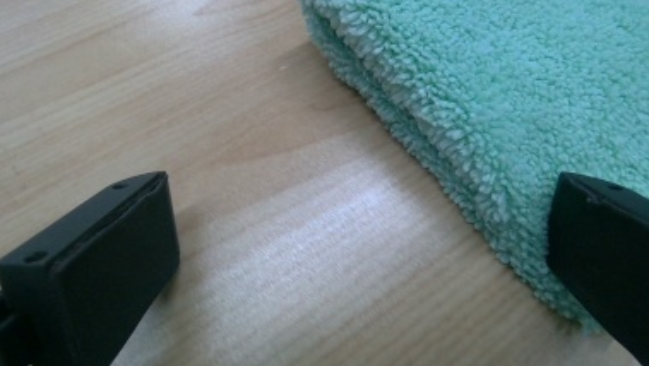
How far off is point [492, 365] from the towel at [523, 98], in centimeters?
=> ~6.4 cm
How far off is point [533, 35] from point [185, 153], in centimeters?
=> ~10.1 cm
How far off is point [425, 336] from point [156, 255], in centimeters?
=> ~6.4 cm
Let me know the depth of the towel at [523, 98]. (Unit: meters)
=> ~0.088 m
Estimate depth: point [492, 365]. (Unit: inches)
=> ~3.4 in
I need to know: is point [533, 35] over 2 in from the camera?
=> Yep
